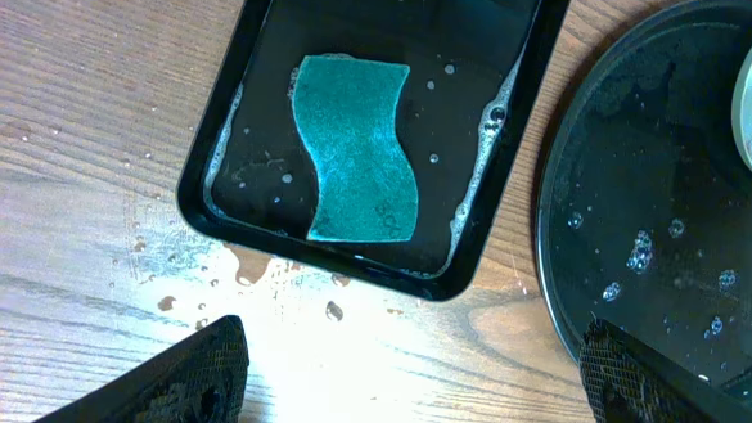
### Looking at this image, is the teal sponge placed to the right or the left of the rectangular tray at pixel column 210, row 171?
right

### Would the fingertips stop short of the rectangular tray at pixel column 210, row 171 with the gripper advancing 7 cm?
yes

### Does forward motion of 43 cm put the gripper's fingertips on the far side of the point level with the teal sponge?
yes

